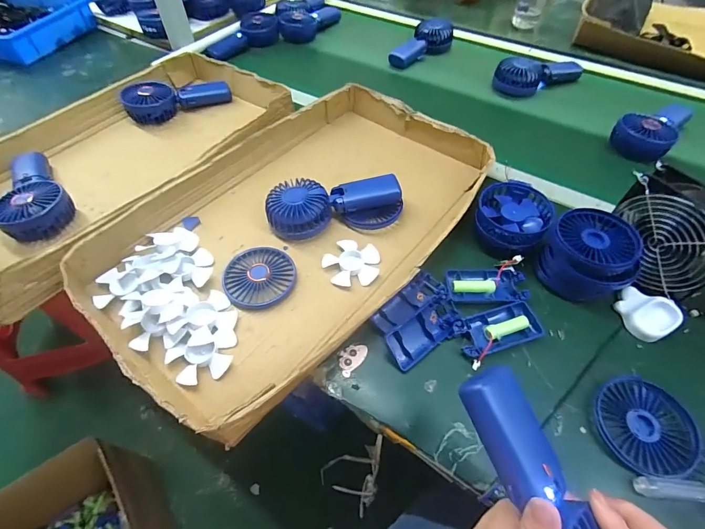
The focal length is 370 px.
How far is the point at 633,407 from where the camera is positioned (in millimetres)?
358

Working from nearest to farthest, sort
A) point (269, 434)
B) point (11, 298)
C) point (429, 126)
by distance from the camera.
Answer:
point (11, 298), point (429, 126), point (269, 434)

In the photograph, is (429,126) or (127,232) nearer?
(127,232)

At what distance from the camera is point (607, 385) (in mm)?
368

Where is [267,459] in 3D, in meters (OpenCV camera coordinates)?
(-0.230, 0.528, 0.997)

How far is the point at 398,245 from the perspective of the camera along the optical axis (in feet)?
1.595

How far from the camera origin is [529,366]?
15.40 inches

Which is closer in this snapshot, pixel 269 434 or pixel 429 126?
pixel 429 126

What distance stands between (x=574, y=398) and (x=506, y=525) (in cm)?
17.0

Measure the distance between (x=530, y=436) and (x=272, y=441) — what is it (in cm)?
91.4

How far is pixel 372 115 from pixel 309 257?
0.307m

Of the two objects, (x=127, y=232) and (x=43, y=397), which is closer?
(x=127, y=232)

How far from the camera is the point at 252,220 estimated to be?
0.519 meters

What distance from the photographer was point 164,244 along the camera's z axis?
45.6cm

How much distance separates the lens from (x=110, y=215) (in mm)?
462

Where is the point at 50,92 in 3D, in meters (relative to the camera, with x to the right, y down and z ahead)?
(-0.628, -0.357, 0.765)

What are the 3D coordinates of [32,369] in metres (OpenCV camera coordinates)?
(-0.928, 0.306, 1.068)

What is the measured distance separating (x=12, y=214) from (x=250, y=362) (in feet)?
1.231

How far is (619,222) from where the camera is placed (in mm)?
418

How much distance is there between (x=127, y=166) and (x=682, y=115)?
0.943m

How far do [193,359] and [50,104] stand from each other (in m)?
0.741

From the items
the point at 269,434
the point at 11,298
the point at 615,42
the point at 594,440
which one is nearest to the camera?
the point at 594,440

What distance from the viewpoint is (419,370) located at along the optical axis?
0.389 metres
